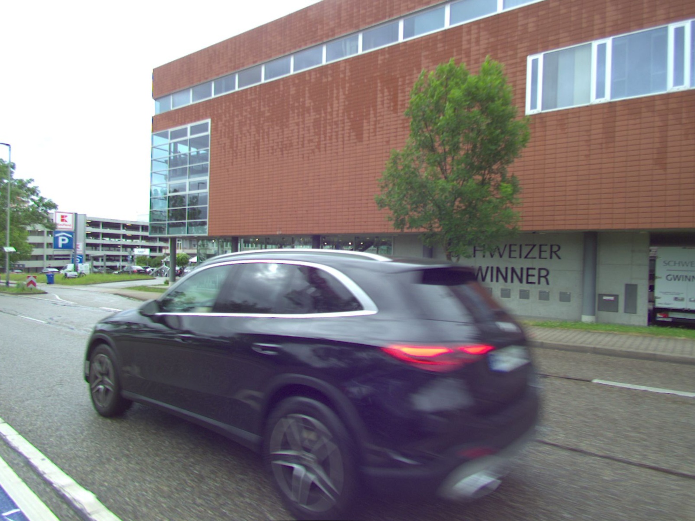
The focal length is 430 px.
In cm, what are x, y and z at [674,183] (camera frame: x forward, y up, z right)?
(1707, 282, 1217)

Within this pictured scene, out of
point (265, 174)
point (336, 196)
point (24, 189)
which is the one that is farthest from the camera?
point (24, 189)

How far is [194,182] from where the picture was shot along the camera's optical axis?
105 feet

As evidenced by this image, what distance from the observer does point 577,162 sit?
738 inches

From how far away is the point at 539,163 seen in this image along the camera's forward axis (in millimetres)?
19492

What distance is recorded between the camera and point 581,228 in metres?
18.6

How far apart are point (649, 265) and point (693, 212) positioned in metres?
3.08

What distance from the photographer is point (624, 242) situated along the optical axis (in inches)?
774

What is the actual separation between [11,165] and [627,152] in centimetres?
3799

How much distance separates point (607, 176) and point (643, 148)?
1.49 m

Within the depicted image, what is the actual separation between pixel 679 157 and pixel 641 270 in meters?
4.75

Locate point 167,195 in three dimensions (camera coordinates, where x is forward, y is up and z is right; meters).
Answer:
(33.70, 5.09, -14.43)

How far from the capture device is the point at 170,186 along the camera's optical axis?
33568mm

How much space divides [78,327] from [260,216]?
17094mm

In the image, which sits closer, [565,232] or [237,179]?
[565,232]

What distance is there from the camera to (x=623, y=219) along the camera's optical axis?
17.9 metres

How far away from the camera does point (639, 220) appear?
1763 centimetres

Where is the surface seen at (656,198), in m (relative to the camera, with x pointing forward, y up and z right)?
(17.34, 2.29, 11.72)

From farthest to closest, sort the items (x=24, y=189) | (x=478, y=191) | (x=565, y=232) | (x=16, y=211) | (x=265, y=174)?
(x=24, y=189)
(x=16, y=211)
(x=265, y=174)
(x=565, y=232)
(x=478, y=191)

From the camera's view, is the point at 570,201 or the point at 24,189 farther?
the point at 24,189

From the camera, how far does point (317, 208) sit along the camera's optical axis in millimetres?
25784

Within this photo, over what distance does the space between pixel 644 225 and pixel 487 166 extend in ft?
25.1
